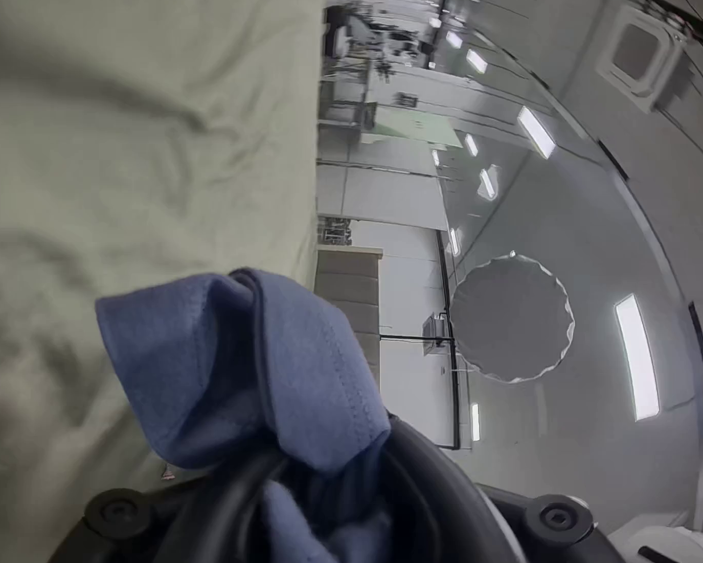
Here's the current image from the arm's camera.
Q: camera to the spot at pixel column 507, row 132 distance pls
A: about 5.64 m
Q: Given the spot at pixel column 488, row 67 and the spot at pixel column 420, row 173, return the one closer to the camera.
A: the spot at pixel column 420, row 173
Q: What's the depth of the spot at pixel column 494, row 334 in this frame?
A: about 1.66 m
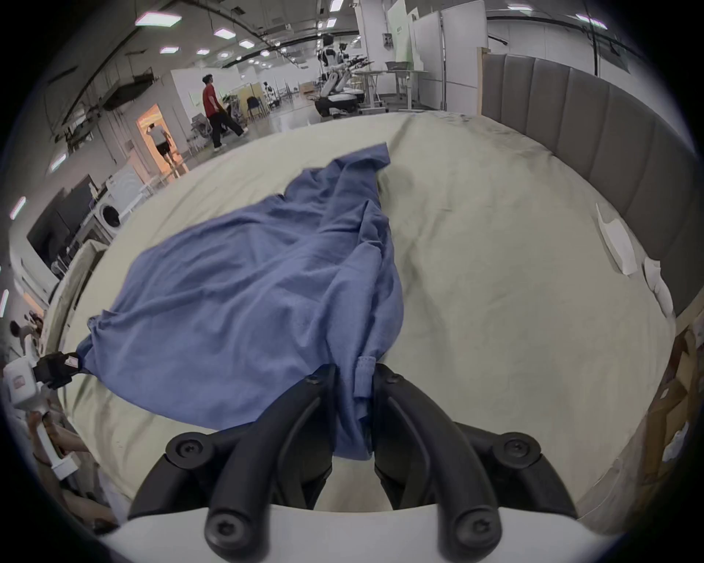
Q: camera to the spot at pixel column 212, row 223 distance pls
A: about 0.29 m
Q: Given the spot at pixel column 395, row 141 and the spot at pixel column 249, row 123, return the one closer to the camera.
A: the spot at pixel column 395, row 141
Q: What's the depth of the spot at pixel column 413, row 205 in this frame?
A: about 0.26 m
